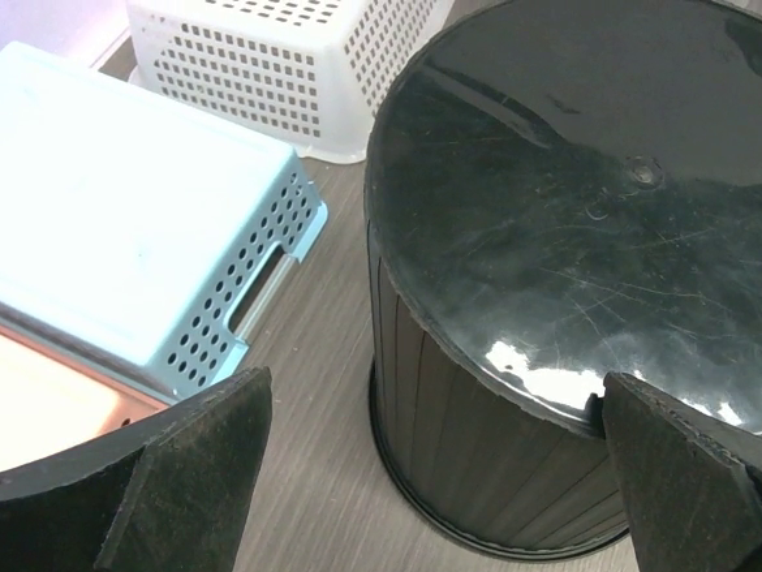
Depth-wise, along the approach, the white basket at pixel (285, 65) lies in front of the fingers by 37.1 centimetres.
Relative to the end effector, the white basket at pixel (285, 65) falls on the left.
